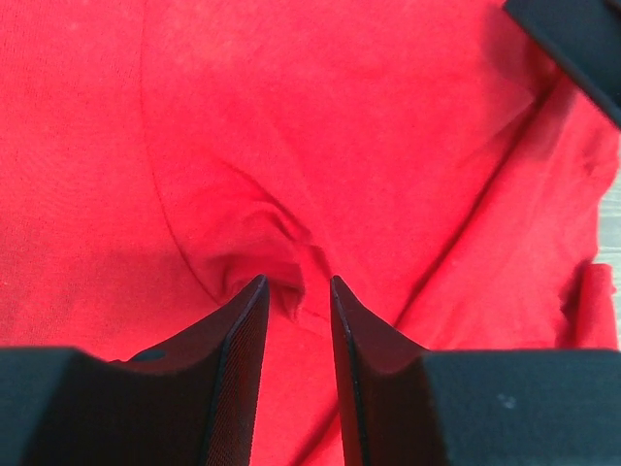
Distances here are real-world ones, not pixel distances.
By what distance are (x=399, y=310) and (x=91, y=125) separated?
0.527ft

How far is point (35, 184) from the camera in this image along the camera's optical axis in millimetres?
121

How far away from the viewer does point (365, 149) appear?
0.171 m

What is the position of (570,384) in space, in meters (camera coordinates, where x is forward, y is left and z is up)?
(0.031, -0.021, -0.012)

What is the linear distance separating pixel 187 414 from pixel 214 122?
10.8 cm

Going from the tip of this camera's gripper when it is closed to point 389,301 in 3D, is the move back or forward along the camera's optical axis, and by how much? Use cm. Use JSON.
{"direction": "forward", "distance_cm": 4.8}

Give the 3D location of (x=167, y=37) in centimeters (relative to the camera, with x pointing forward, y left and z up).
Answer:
(12.6, 4.9, 6.7)

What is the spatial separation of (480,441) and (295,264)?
0.444 ft

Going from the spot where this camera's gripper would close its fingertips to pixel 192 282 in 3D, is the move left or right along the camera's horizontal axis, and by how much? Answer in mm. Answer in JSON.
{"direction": "left", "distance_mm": 42}

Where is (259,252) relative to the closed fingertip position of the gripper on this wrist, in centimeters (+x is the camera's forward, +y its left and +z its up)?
(0.7, 1.6, 1.3)

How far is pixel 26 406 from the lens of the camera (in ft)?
0.101

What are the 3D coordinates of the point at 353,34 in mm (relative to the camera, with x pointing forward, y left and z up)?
(156, -17, 84)

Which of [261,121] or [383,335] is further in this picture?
[261,121]

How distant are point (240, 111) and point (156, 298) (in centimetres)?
7.8

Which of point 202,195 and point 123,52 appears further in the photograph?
point 202,195

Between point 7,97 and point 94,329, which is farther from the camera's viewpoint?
point 94,329

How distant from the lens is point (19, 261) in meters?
0.125

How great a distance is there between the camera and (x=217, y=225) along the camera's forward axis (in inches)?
5.84

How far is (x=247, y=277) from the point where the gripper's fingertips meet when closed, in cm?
2.2

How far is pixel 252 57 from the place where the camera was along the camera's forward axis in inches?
5.53

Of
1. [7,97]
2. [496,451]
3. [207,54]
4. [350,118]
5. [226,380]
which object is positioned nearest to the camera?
[496,451]

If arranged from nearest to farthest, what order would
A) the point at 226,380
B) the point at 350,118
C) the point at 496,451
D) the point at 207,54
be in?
the point at 496,451 < the point at 226,380 < the point at 207,54 < the point at 350,118

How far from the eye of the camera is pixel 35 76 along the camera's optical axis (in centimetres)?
11.4

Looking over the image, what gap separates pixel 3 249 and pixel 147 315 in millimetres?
51

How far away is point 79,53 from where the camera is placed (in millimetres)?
117

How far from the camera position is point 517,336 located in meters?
0.257
